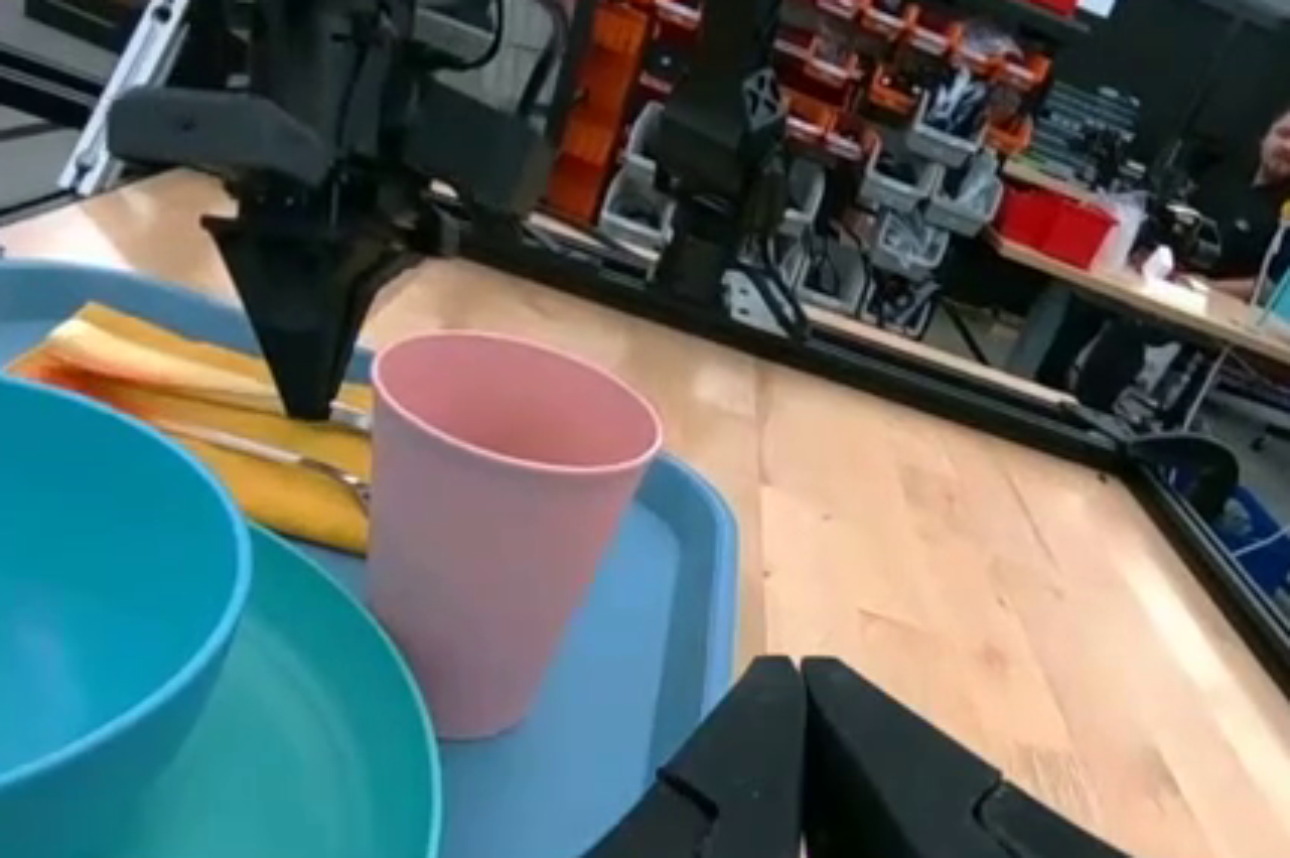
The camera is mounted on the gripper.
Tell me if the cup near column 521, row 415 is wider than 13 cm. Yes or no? No
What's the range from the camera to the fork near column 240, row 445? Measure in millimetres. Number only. 369
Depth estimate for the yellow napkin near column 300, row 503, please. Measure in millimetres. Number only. 355
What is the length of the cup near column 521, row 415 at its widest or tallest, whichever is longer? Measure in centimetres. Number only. 9.7
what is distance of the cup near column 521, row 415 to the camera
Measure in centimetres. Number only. 29.7
